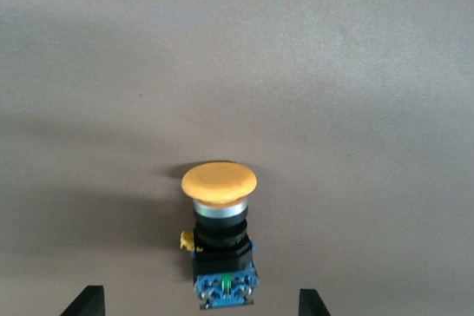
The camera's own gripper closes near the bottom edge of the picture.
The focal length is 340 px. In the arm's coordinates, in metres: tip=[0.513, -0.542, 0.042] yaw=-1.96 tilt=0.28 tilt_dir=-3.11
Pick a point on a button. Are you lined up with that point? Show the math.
Button: pixel (219, 239)
Going straight down, the gripper lands at: (199, 283)
Offset right in the picture ≈ 0.011 m
Offset up in the picture ≈ 0.027 m
Picture right, in the arm's axes = (cos(yaw), sin(yaw)) = (cos(-1.96), sin(-1.96)) = (-0.379, -0.925)
Picture up, in the arm's axes = (-sin(yaw), cos(yaw)) = (0.925, -0.379)
Move = offset right · picture right + offset up · picture up = 0.011 · (-0.379, -0.925) + 0.027 · (0.925, -0.379) = (0.021, -0.020) m
New position = tip + move = (0.513, -0.542) + (0.021, -0.020) = (0.534, -0.562) m
Length of the move = √(0.021² + (-0.020)²) = 0.029 m
Lined up (within 0.02 m)? 0.029 ≥ 0.02, so no
